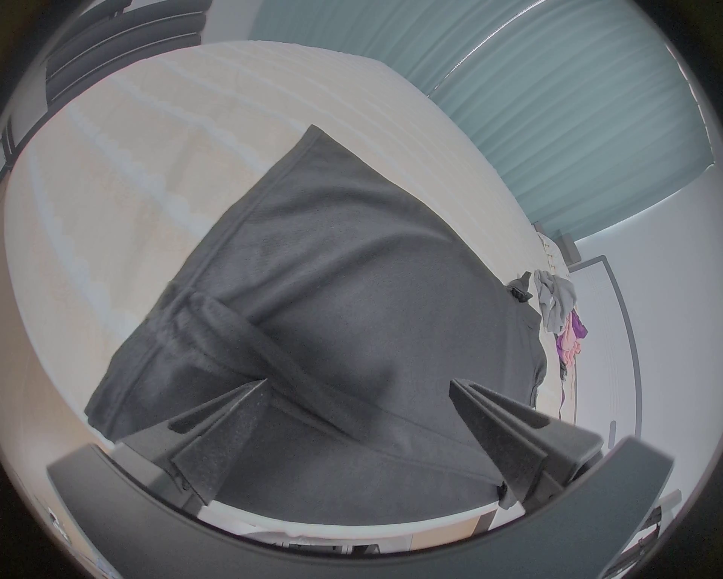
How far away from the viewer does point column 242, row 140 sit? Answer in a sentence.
The depth of point column 242, row 140 is 5.1in.

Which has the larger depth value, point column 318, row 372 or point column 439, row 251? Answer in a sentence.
Ranking point column 318, row 372 and point column 439, row 251 by depth, the farther comes out as point column 439, row 251.

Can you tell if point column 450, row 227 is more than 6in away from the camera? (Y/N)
Y

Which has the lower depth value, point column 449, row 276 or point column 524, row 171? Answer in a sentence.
Depth-wise, of point column 449, row 276 and point column 524, row 171, the nearer is point column 449, row 276.

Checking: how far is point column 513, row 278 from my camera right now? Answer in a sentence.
Point column 513, row 278 lies at roughly 14.6in from the camera.

